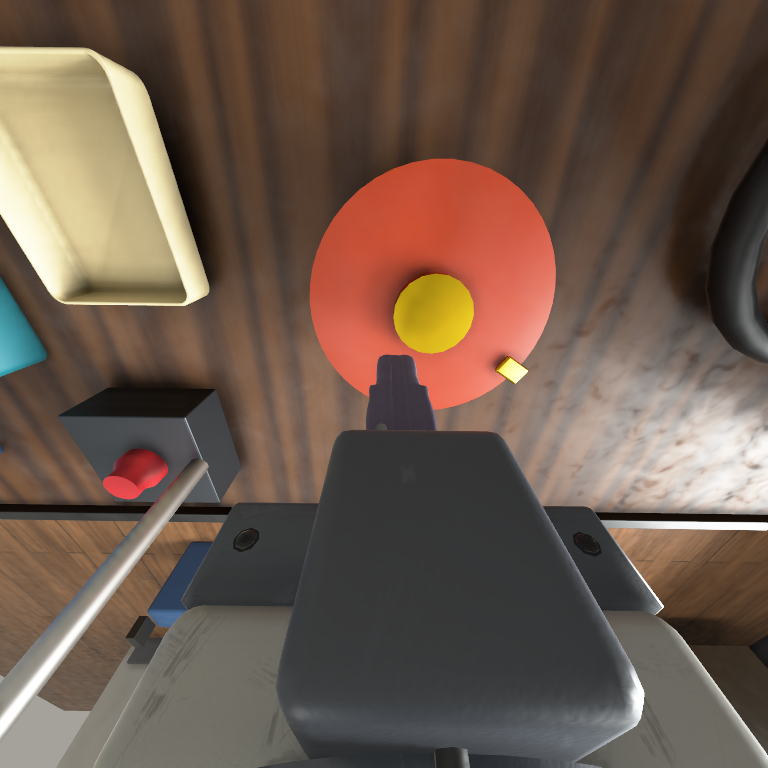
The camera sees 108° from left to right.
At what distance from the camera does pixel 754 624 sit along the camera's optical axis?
2476mm

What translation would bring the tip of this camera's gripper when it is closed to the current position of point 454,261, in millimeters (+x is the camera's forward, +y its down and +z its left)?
(17, -72, -40)

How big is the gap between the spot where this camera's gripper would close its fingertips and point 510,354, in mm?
108

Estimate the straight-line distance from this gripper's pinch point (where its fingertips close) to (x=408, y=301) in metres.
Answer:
0.051

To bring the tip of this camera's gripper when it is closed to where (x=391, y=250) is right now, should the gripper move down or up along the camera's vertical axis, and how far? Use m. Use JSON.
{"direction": "up", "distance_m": 0.078}

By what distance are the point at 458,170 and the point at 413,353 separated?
11.8 centimetres

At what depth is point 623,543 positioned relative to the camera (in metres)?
1.912

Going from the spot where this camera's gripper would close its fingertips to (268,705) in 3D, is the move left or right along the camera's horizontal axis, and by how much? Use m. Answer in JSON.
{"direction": "left", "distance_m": 0.022}

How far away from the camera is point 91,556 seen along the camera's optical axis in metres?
2.036

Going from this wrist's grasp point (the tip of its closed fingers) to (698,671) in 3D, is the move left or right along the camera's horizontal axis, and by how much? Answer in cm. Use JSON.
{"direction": "right", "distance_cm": 3.7}

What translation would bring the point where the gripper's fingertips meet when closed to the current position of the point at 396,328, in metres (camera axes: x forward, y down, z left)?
(0.029, -0.030, -0.002)

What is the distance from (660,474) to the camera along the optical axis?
0.394 metres

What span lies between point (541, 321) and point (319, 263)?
16.9 cm

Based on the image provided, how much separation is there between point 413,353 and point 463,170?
0.390ft

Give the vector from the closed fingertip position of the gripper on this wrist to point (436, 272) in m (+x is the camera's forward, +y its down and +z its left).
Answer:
(0.018, -0.065, -0.028)

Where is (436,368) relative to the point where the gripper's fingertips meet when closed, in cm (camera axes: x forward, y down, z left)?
(5.5, -0.2, -3.5)

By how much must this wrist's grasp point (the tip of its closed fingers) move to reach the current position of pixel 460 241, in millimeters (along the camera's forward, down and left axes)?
(11, -83, -43)

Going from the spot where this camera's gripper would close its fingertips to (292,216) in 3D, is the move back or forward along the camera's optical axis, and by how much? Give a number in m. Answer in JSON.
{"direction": "forward", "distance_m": 0.077}

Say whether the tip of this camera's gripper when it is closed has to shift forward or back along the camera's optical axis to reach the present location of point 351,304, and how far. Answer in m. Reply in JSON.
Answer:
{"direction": "forward", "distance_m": 0.031}

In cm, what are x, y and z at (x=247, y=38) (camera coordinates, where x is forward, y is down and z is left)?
(19.4, -24.3, 9.6)
